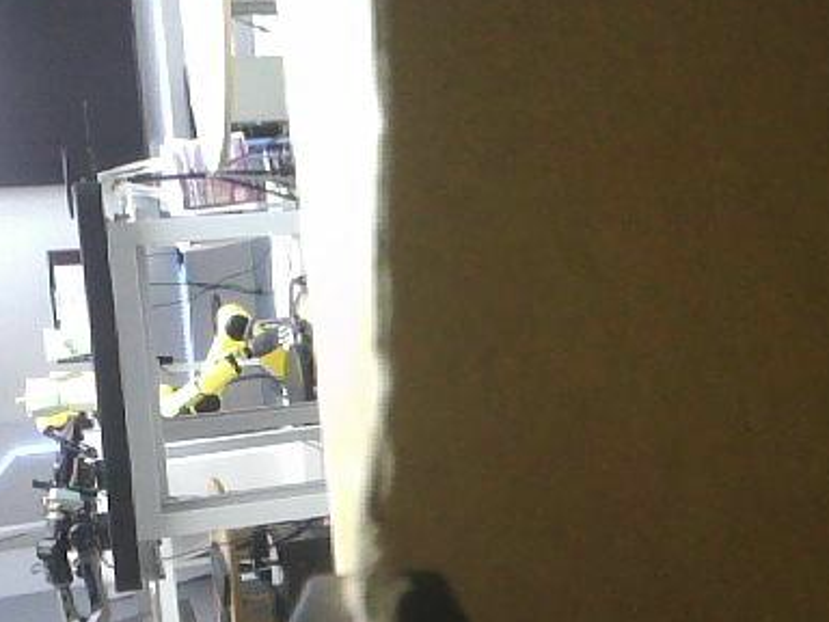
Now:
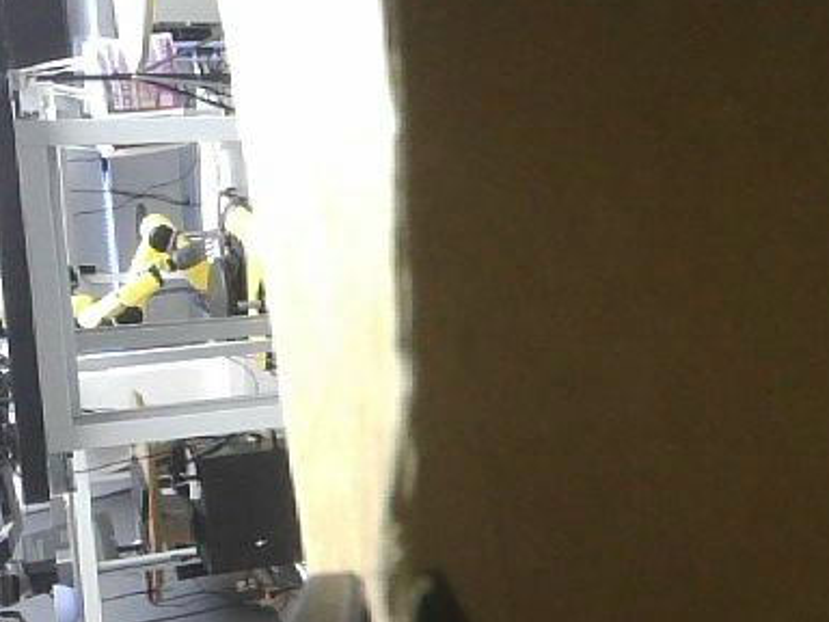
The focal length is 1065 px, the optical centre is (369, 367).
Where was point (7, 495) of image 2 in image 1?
[95, 584]
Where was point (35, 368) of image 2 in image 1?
[126, 456]
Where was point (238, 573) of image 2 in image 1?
out of view
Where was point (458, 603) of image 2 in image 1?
on the gripper
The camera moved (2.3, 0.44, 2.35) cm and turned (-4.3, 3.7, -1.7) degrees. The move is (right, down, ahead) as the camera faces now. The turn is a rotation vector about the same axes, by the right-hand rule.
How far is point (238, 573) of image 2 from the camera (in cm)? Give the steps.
Match in image 1: out of view, so can't triangulate
Depth ≈ 482.0 cm
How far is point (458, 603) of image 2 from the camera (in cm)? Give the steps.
Match in image 1: it moves with the camera, so can't triangulate
Depth ≈ 10.7 cm
